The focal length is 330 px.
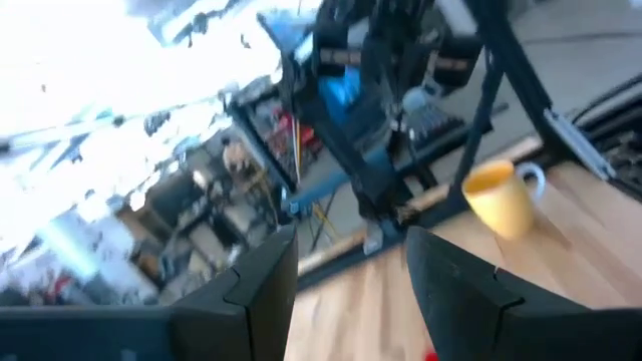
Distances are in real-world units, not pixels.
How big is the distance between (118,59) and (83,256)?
2350 millimetres

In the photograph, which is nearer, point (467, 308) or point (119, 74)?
point (467, 308)

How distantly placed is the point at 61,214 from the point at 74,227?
20.4 centimetres

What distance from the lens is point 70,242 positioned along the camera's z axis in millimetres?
3826

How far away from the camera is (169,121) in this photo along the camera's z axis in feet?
12.740

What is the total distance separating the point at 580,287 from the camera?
0.385 m

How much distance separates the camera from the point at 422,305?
0.303 ft

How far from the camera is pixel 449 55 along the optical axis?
0.363 meters

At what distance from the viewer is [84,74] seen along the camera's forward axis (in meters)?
3.458

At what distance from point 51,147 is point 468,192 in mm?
4664

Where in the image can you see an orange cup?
(500, 196)

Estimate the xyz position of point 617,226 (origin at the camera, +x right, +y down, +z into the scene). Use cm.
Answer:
(39.0, 5.6, 42.7)

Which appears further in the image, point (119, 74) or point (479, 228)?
point (119, 74)

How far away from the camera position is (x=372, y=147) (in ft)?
3.498

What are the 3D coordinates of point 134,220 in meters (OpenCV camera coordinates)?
(-2.305, 0.439, 3.937)

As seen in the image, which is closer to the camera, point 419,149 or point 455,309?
point 455,309

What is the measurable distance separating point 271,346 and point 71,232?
485.9 cm

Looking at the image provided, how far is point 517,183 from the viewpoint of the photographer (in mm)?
490
